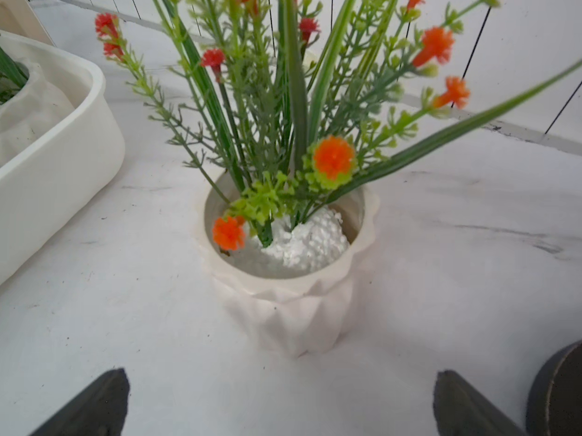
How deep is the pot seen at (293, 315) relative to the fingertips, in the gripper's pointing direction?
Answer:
1.3 in
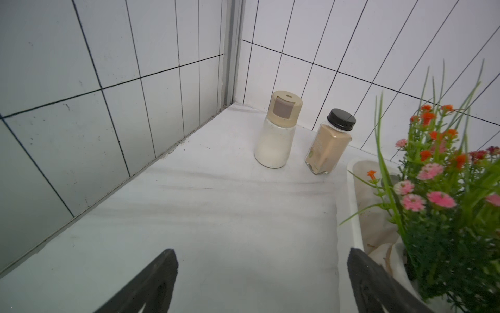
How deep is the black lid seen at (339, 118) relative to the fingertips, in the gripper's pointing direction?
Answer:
7.4 in
